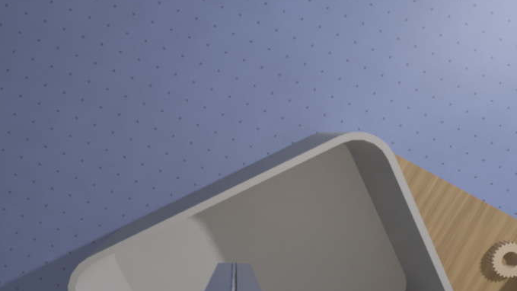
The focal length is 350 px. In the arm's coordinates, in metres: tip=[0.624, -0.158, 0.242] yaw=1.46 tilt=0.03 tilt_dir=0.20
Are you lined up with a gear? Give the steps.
Gear: pixel (498, 256)
Going straight down, the gripper lands at: (234, 199)
Offset right in the picture ≈ 0.253 m
Offset up in the picture ≈ -0.047 m
Picture right, in the arm's axes = (cos(yaw), sin(yaw)) = (cos(1.46), sin(1.46)) = (0.111, 0.994)
Picture up, in the arm's axes = (-sin(yaw), cos(yaw)) = (-0.994, 0.111)
Move = offset right × picture right + offset up × picture up = 0.253 × (0.111, 0.994) + (-0.047) × (-0.994, 0.111) = (0.075, 0.246) m
New position = tip + move = (0.624, -0.158) + (0.075, 0.246) = (0.699, 0.088) m
Distance to move = √(0.075² + 0.246²) = 0.257 m
Lined up (within 0.02 m)? 0.257 ≥ 0.02, so no
